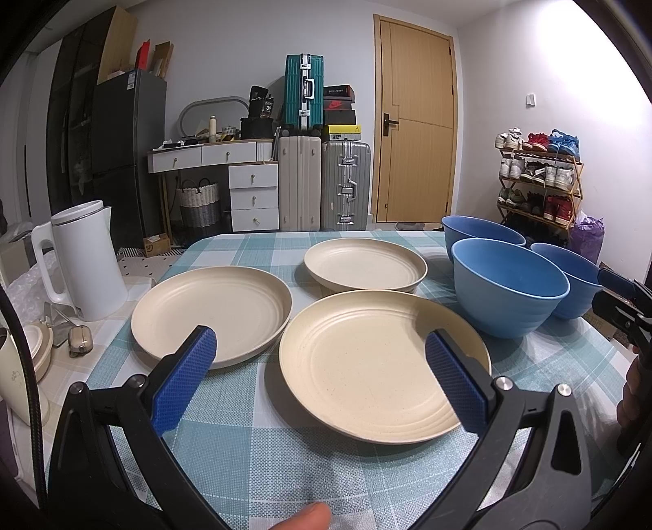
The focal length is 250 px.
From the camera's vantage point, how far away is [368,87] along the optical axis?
2264 millimetres

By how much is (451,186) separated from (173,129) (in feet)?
11.221

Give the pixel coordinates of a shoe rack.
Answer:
(538, 179)

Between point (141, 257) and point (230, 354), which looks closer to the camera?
point (230, 354)

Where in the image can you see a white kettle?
[86,261]

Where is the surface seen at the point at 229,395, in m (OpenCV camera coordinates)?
(-0.087, 0.134, 0.204)

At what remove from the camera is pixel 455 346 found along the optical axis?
8.1cm

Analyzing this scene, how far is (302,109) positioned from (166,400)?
223.1cm

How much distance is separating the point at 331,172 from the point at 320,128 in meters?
0.418

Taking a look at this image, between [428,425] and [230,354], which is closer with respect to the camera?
[428,425]

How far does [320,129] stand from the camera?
1.984m

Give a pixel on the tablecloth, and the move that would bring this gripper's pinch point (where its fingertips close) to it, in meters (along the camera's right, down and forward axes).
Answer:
(285, 457), offset (-0.026, 0.123, 0.017)

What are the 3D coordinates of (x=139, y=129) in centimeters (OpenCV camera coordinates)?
(-158.8, -112.8, 156.8)

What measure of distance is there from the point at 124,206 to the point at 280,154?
1536mm

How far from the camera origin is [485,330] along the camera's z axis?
0.799ft

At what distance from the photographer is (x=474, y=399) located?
0.058 meters

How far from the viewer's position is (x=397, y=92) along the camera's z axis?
2.346 meters

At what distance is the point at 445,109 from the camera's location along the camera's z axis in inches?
97.36

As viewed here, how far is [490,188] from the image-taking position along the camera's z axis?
7.479 ft

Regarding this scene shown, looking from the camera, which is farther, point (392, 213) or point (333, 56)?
point (392, 213)
